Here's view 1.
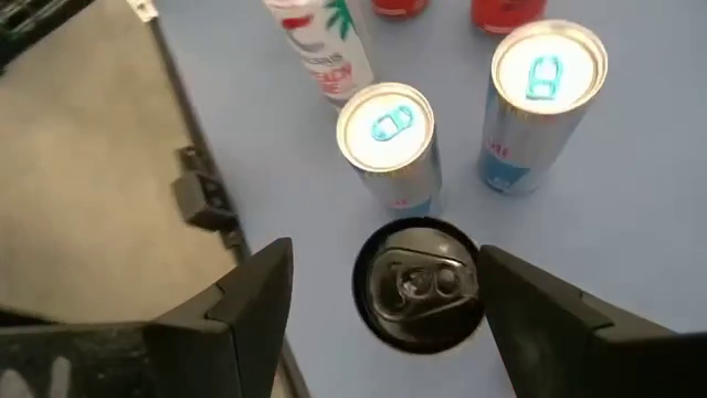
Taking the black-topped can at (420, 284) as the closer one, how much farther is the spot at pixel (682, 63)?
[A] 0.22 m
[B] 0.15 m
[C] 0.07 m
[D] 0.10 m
[B] 0.15 m
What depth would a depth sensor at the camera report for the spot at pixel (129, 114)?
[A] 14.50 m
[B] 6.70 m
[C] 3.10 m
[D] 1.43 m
[D] 1.43 m
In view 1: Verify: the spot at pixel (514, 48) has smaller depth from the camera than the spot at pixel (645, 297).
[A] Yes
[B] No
[A] Yes
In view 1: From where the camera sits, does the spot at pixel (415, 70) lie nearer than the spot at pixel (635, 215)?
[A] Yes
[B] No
[B] No
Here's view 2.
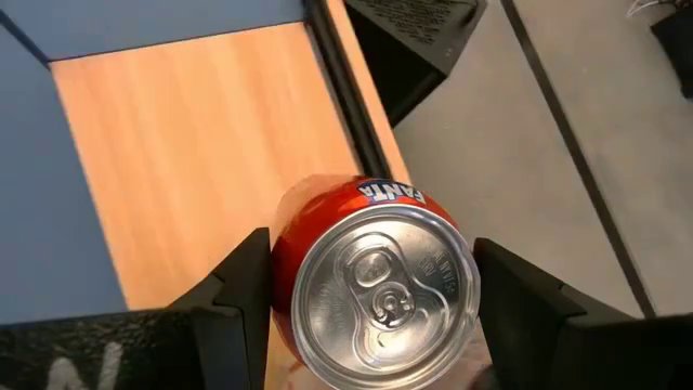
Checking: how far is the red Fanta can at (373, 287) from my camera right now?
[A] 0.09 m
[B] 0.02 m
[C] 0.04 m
[A] 0.09 m
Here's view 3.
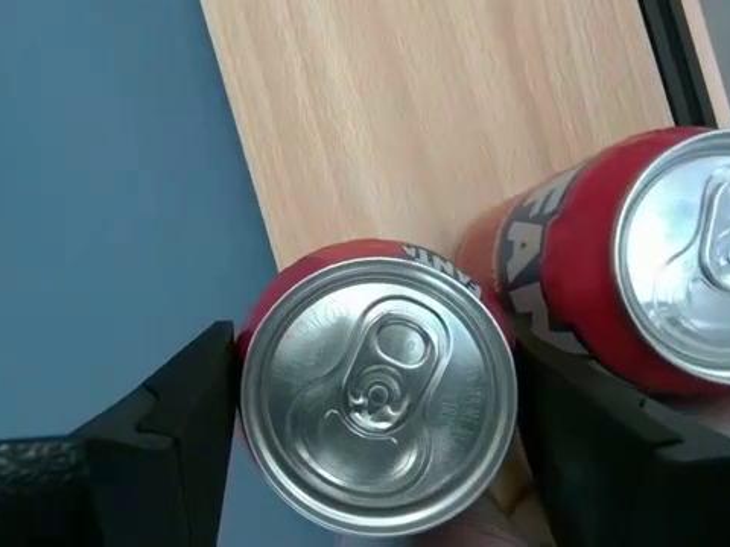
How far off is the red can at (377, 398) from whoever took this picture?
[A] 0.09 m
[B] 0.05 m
[A] 0.09 m
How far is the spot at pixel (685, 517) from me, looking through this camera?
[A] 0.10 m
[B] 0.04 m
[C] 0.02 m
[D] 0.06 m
[D] 0.06 m
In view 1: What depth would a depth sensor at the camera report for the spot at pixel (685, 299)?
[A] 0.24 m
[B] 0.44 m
[A] 0.24 m
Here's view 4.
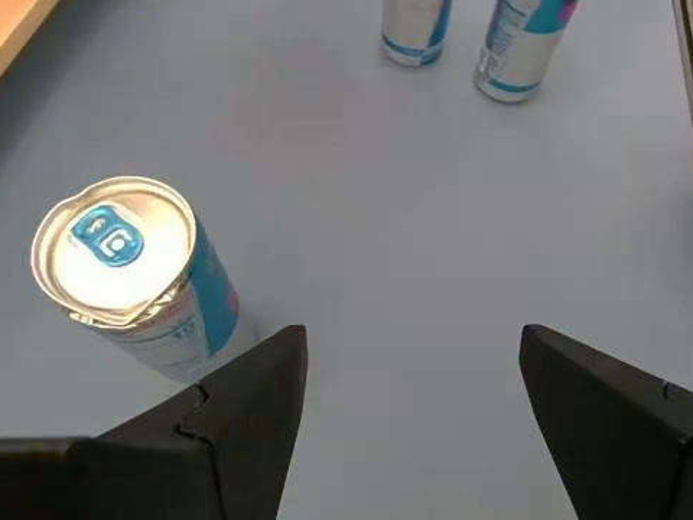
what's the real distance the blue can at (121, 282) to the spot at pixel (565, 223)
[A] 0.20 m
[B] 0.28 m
[B] 0.28 m
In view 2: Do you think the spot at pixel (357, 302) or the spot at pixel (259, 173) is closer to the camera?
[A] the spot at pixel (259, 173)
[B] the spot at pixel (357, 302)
[B] the spot at pixel (357, 302)
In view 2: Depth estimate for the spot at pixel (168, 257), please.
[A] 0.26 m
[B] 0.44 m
[A] 0.26 m
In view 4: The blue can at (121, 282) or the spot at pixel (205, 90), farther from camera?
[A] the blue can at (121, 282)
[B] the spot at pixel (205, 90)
[B] the spot at pixel (205, 90)
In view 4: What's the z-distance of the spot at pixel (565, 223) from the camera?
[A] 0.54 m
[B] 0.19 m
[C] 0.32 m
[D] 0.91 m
[C] 0.32 m
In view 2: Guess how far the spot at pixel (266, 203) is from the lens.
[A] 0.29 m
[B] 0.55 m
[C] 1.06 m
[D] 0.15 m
[A] 0.29 m
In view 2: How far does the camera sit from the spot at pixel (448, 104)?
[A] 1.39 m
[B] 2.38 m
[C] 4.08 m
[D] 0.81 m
[A] 1.39 m
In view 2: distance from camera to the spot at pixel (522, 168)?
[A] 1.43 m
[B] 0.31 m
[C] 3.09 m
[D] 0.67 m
[A] 1.43 m
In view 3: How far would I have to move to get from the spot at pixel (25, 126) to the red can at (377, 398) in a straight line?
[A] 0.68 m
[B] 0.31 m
[B] 0.31 m
